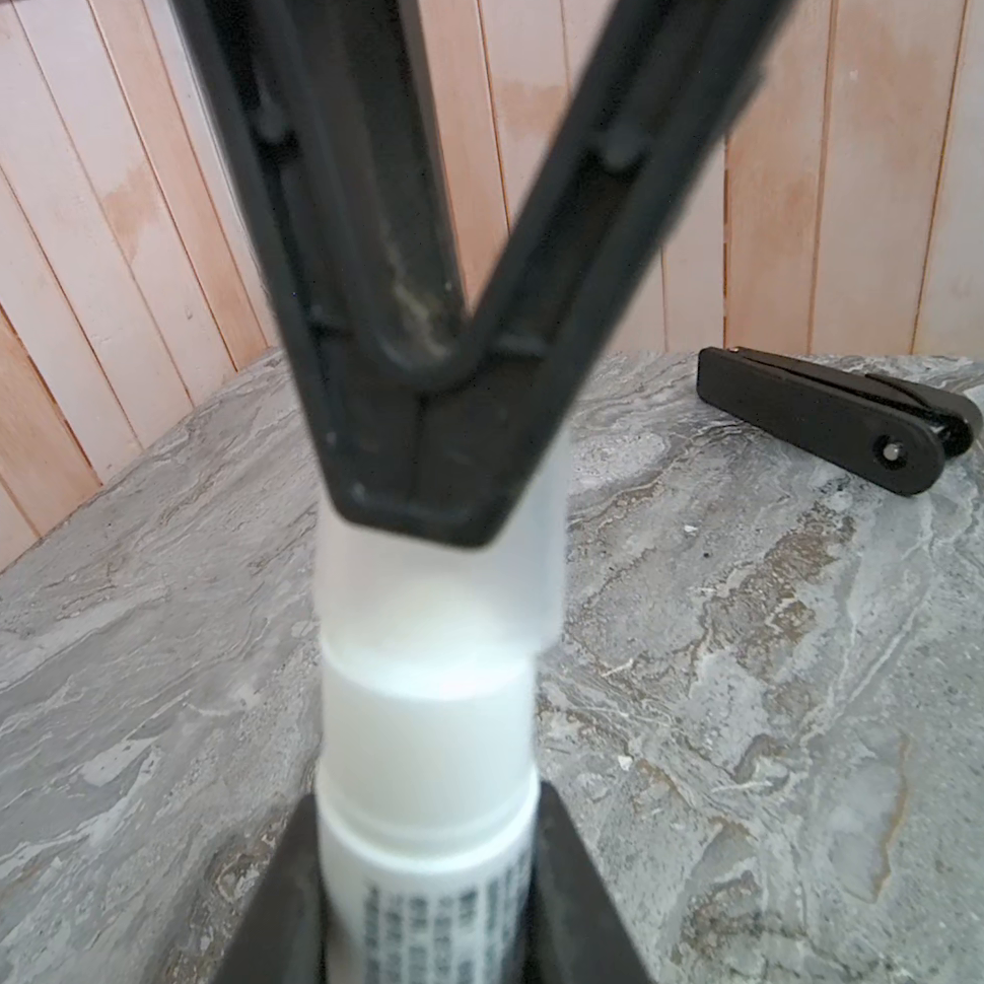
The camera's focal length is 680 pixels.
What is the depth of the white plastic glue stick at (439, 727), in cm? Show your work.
Real size ≈ 2.2 cm
Edge pixels: (324, 724), (534, 730)
Apparent size = √((534 - 324)² + (730 - 724)²) = 210 px
Distance from the camera = focal length · real size / apparent size = 680 · 2.2 / 210 = 7.1 cm
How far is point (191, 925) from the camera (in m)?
0.270
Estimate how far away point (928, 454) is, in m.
0.350
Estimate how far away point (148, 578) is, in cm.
45.8
